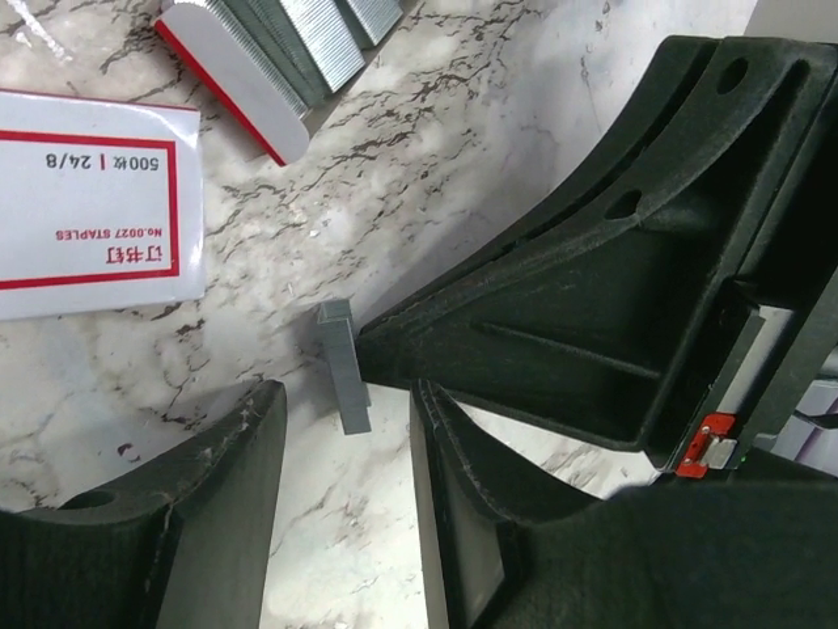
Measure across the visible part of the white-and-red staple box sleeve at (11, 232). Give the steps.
Real span: about 3.8 cm
Endpoints: (11, 92), (11, 317)
Span in the image = 317 - 92 = 225 px
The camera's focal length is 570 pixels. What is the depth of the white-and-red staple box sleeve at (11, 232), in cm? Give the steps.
Depth = focal length * real span / span in the image = 570 * 3.8 / 225 = 9.6 cm
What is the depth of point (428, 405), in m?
0.122
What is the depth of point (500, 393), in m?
0.161
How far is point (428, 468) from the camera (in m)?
0.111
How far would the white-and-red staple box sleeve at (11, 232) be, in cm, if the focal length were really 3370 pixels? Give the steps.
Depth = focal length * real span / span in the image = 3370 * 3.8 / 225 = 56.9 cm
